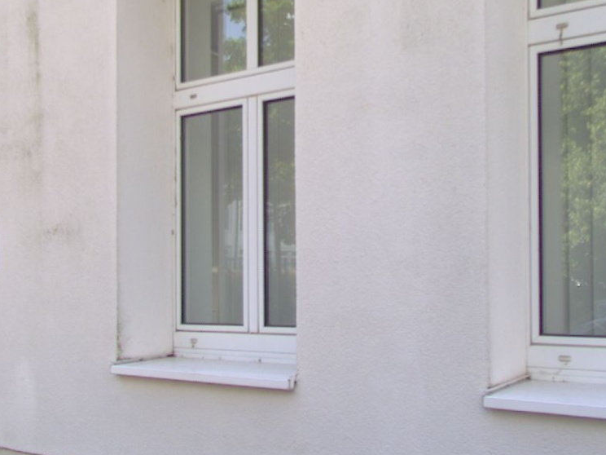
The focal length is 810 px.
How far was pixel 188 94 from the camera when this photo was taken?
444 centimetres

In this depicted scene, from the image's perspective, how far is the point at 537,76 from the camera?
3.25 metres

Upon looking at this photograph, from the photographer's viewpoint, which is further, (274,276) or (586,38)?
(274,276)

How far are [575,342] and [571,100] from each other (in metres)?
1.01

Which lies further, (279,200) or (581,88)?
(279,200)

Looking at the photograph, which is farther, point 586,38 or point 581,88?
point 581,88

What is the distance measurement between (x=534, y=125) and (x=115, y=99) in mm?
2097

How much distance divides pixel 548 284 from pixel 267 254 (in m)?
1.86

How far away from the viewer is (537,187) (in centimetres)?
322

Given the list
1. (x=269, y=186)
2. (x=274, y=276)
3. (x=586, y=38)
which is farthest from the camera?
(x=269, y=186)

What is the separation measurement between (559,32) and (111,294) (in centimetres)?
242

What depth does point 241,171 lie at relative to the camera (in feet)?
15.9

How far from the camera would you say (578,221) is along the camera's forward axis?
128 inches

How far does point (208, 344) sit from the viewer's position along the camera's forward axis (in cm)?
428

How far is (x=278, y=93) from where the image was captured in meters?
4.03

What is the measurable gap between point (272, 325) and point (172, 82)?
4.70 feet

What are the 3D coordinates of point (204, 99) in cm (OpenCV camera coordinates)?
(-53, -66, 436)

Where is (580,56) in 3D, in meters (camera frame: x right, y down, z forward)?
(1.19, -0.71, 3.52)

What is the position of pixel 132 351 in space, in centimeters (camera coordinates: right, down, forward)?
(-88, 62, 414)

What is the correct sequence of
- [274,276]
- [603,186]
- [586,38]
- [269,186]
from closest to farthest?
[586,38], [603,186], [274,276], [269,186]

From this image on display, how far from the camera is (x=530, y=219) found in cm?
320

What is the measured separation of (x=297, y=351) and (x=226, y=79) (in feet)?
4.69

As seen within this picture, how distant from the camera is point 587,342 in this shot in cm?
311
